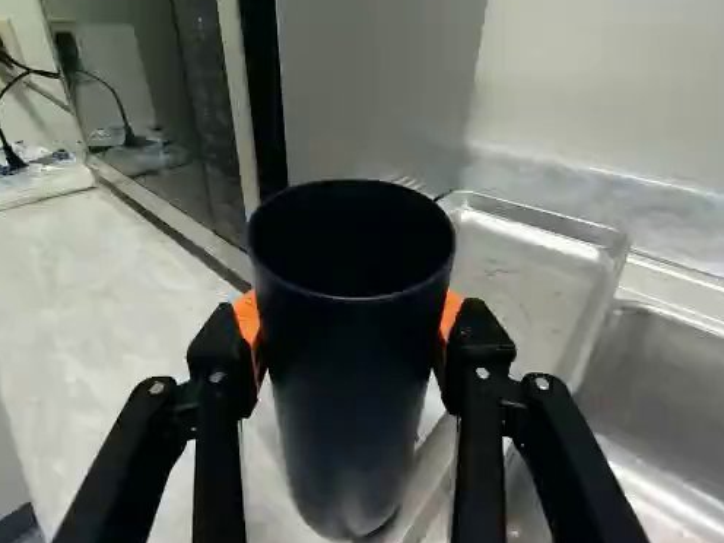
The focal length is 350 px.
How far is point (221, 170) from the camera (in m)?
0.297
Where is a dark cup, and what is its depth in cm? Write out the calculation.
Position in the image: (351, 254)
Endpoints: (343, 181), (389, 517)
Size in pixels = √((389 - 343)² + (517 - 181)²) = 339 px
True size ≈ 15.6 cm
Distance from the camera = focal length × true size / size in pixels = 350 × 15.6 / 339 = 16.1 cm
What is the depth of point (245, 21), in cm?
21.8
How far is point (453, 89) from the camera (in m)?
0.444
